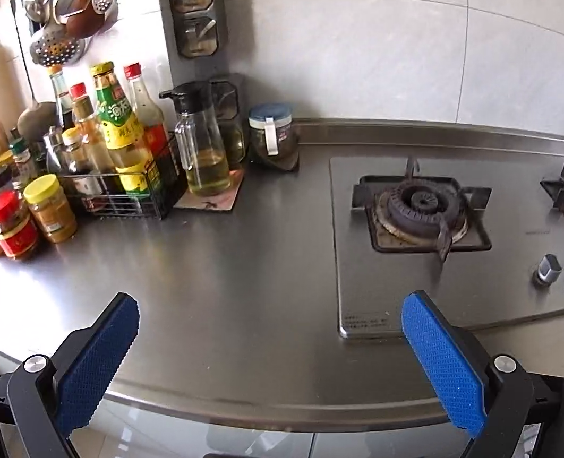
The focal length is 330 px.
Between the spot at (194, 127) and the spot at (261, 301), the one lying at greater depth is the spot at (194, 127).
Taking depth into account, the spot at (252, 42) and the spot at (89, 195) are 43.9 cm apart.
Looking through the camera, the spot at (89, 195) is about 50.8 cm away.
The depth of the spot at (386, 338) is 34.3 cm.
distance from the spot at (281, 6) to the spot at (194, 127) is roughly 31.5 cm
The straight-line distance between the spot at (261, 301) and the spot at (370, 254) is 15.9 cm.
